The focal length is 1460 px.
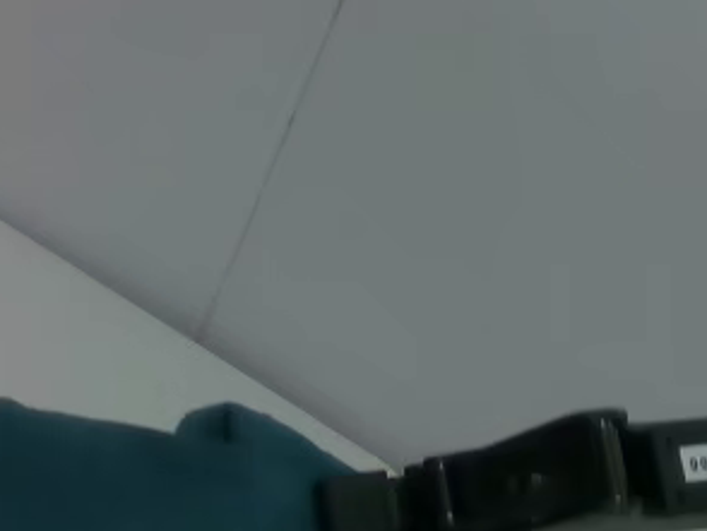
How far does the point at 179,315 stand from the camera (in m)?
1.036

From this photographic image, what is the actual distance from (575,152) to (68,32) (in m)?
0.403

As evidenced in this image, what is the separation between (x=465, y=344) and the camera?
93.3 cm

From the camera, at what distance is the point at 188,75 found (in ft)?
3.396

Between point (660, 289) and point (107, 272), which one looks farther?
point (107, 272)

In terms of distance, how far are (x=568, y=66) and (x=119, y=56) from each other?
1.118ft

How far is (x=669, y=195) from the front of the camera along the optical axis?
0.875 meters

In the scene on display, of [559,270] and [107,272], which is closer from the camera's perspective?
[559,270]

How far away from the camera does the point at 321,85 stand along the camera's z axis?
98.6 centimetres

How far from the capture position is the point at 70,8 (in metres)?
1.081

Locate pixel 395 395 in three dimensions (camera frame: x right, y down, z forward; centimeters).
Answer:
(2.8, 8.5, 95.5)

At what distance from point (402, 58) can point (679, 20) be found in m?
0.180

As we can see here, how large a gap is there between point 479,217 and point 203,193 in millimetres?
211

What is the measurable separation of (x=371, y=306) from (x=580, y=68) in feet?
0.670

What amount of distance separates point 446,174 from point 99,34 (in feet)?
0.972

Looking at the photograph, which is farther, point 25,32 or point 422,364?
point 25,32

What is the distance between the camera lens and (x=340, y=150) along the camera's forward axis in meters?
0.978

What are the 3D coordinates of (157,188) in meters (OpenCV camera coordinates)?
(-0.140, -0.055, 1.046)

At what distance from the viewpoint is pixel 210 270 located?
1.024 metres

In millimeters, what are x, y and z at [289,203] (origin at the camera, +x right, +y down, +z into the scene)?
(-43, -43, 997)

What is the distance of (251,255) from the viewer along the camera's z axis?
1010mm
